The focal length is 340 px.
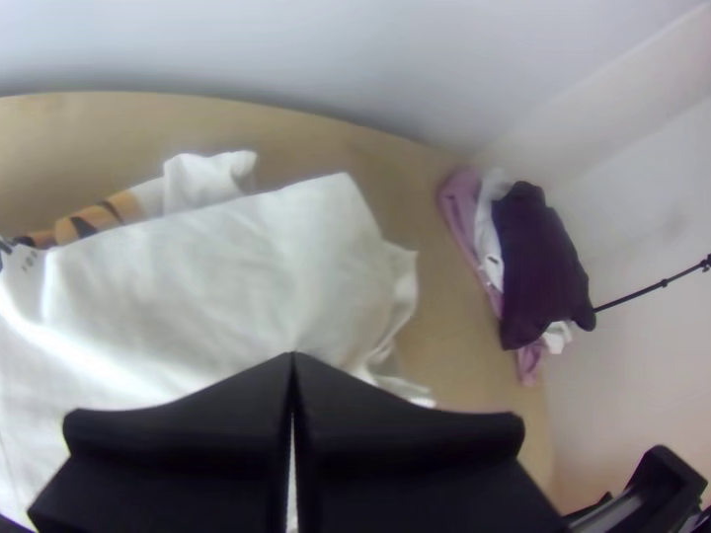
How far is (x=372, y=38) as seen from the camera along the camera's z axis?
379 mm

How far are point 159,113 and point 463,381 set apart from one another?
0.390 meters

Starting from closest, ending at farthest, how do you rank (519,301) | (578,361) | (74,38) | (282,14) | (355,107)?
(74,38)
(282,14)
(519,301)
(355,107)
(578,361)

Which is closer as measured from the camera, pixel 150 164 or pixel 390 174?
pixel 150 164

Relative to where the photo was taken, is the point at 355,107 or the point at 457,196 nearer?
the point at 457,196

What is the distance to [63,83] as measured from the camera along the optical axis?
23.0 cm

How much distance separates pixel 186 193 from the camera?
175 millimetres

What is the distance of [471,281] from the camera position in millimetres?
426

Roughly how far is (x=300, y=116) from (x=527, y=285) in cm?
32.6

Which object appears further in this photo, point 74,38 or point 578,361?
point 578,361

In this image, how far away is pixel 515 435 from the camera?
0.044 meters

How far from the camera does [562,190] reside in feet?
4.792

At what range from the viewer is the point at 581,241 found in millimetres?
1422

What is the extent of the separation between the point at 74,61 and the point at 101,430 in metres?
0.394

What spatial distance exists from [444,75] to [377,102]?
0.426 ft

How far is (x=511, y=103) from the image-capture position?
2.138ft

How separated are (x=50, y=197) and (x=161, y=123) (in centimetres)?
10.7

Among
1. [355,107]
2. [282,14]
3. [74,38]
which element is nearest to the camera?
[74,38]

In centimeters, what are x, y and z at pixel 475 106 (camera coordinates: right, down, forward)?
(26.4, -33.0, 62.9)

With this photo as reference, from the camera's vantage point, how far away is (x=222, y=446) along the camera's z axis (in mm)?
37

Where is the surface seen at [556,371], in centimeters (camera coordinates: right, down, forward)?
(81.7, 39.8, 113.9)

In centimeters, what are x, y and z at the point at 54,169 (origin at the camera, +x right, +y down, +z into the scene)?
(-19.1, -6.7, 15.1)

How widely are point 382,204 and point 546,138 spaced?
2.823 ft
